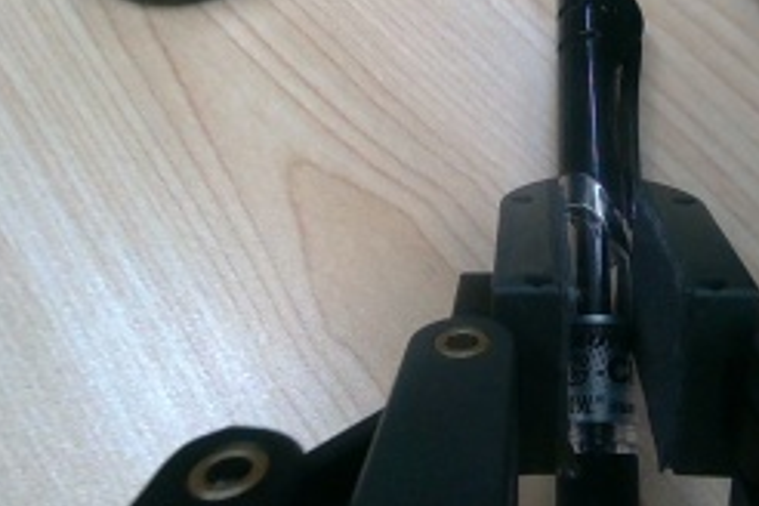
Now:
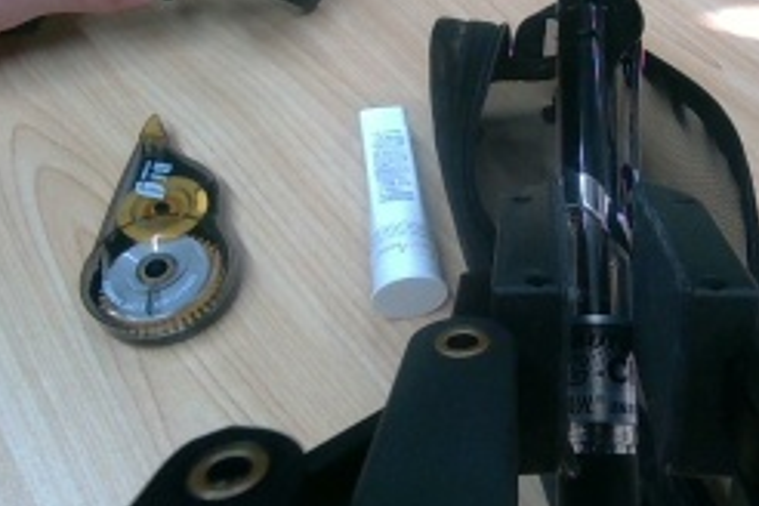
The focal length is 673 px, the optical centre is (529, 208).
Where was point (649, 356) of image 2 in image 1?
on the gripper
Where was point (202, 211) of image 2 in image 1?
out of view
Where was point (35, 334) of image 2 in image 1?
out of view
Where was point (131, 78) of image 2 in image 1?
out of view
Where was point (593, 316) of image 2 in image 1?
moved
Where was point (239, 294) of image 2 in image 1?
out of view
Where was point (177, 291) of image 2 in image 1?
out of view
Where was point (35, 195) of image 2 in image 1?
out of view
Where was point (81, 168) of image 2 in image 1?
out of view
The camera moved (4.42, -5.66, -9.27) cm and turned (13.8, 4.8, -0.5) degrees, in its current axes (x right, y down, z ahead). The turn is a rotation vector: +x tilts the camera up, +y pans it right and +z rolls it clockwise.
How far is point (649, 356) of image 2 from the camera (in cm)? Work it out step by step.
Match in image 1: it moves with the camera, so can't triangulate
Estimated depth: about 8.9 cm
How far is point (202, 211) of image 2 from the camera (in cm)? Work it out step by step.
Match in image 1: out of view, so can't triangulate
Estimated depth: about 24.9 cm
